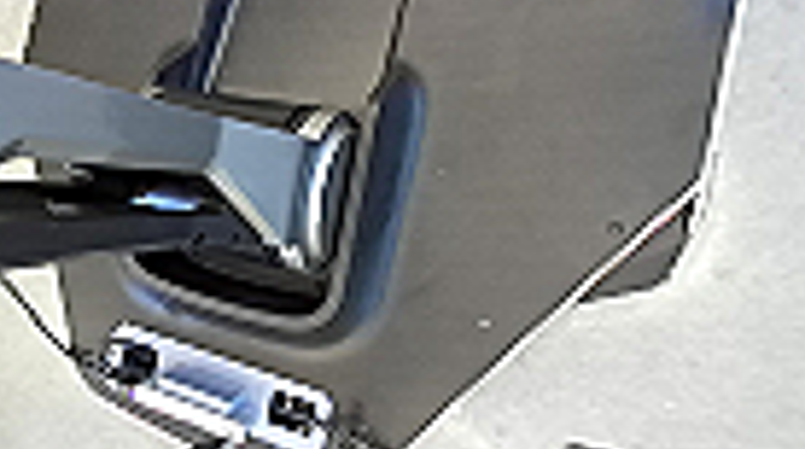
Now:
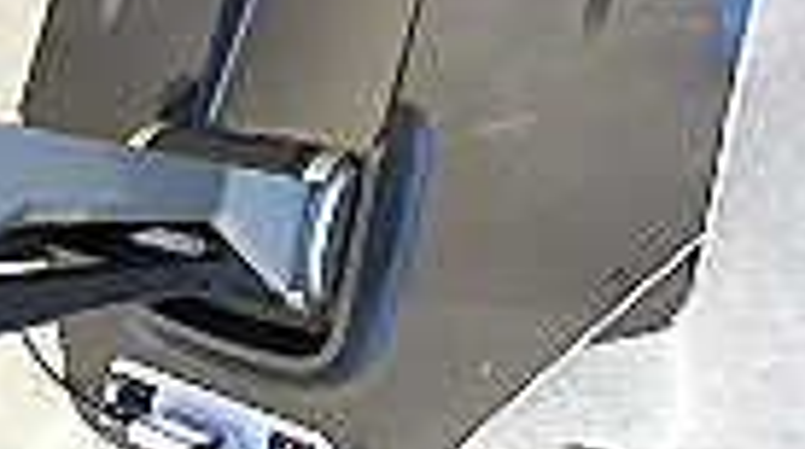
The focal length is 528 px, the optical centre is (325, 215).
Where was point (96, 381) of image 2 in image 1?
[100, 348]
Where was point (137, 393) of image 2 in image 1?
[140, 358]
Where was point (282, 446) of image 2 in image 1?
[283, 404]
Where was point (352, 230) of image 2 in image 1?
[346, 193]
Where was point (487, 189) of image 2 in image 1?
[482, 146]
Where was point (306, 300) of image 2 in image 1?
[305, 260]
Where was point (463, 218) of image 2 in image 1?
[459, 175]
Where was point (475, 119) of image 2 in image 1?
[470, 76]
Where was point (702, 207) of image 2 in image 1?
[698, 156]
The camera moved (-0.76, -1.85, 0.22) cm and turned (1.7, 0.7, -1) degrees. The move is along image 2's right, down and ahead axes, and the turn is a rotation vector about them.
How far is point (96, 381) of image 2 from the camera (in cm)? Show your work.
Match in image 1: (100, 348)
Lens distortion: small
Without the rotation = (100, 348) rotated by (-1.7, -0.7, 1) degrees = (88, 361)
Disparity in y = 361 - 381 = -20 px
Pixels from centre = 361 - 215 = 146 px
Depth = (focal length * move down - pixels from centre * move ahead) / disparity = (528 * (-1.85) - 146 * 0.22) / (-20) = (-976.8 - 32.12) / (-20) = -1008.92 / (-20) = 50.4 cm
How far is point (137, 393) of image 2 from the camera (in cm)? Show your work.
Match in image 1: (140, 358)
Lens distortion: small
Without the rotation = (140, 358) rotated by (-1.7, -0.7, 1) degrees = (128, 372)
Disparity in y = 372 - 393 = -21 px
Pixels from centre = 372 - 215 = 157 px
Depth = (focal length * move down - pixels from centre * move ahead) / disparity = (528 * (-1.85) - 157 * 0.22) / (-21) = (-976.8 - 34.54) / (-21) = -1011.34 / (-21) = 48.2 cm
